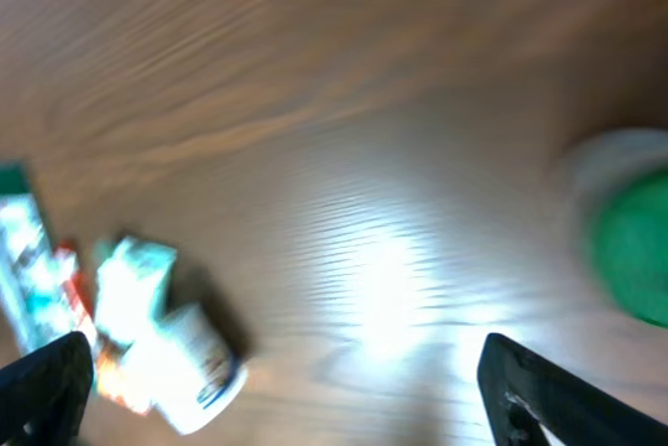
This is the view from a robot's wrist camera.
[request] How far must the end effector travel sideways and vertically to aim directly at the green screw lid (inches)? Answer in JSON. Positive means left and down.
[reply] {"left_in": -5.3, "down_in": -0.3}
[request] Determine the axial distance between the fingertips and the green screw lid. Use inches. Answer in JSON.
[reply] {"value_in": 2.6}
